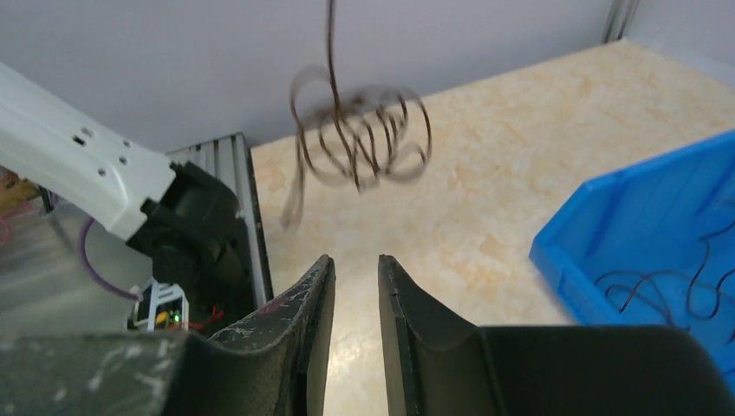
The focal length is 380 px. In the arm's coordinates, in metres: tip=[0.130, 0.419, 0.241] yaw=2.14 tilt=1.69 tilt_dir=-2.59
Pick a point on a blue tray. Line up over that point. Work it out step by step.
Blue tray: pixel (639, 234)
Spot straight below the gripper: below the picture
Gap right in the picture ≈ 0.265 m
Gap up in the picture ≈ 0.163 m
Picture right, in the arm's axes = (cos(yaw), sin(yaw)) = (cos(2.14), sin(2.14)) = (-0.539, 0.842)
Picture up, in the arm's axes = (-sin(yaw), cos(yaw)) = (-0.842, -0.539)
Move = gap right × picture right + gap up × picture up = 0.265 × (-0.539, 0.842) + 0.163 × (-0.842, -0.539) = (-0.280, 0.135) m
Target = tip + move = (0.130, 0.419) + (-0.280, 0.135) = (-0.150, 0.554) m
Length of the move = √((-0.280)² + 0.135²) = 0.311 m
Already lined up (within 0.02 m)? 0.311 ≥ 0.02, so no
